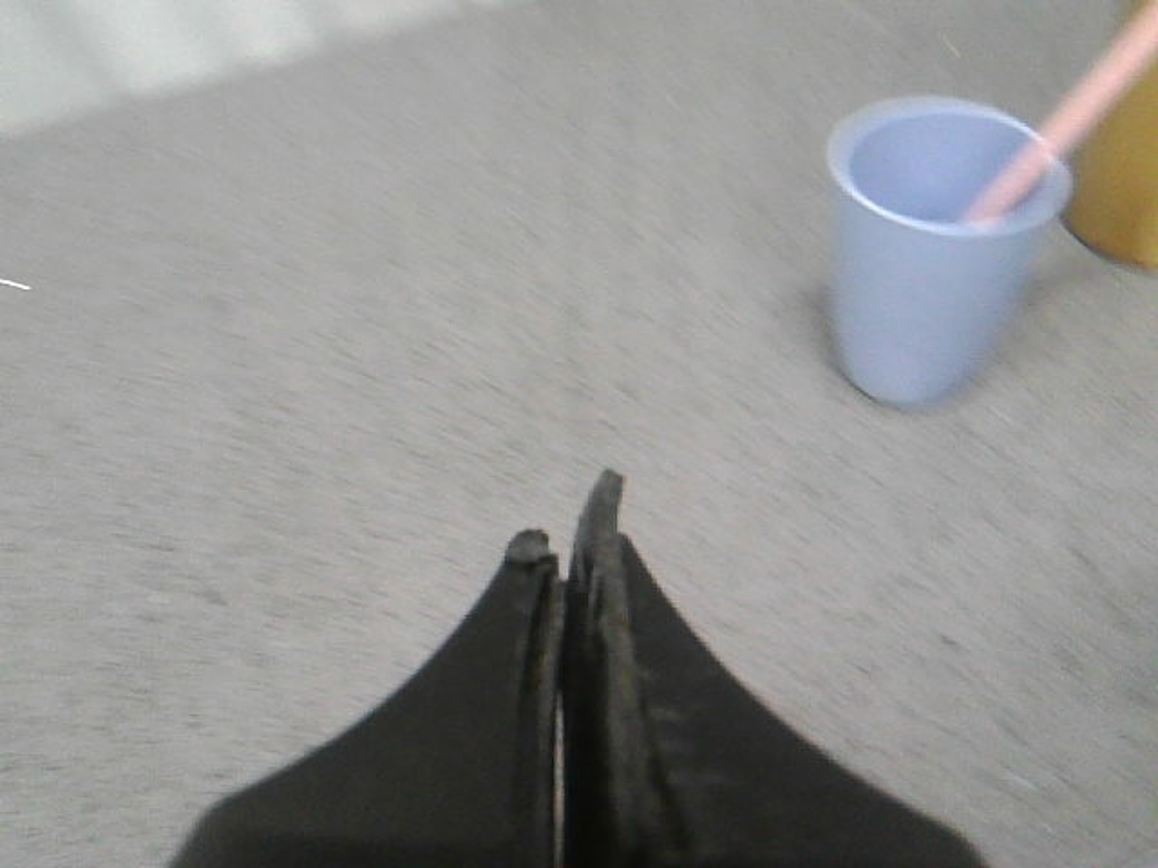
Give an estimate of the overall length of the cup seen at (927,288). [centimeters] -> about 11.6 cm
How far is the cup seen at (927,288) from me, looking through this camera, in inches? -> about 12.7 in
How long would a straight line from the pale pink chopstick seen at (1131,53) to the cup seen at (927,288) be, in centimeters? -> about 9.7 cm
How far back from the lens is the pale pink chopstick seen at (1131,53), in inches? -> about 11.6 in
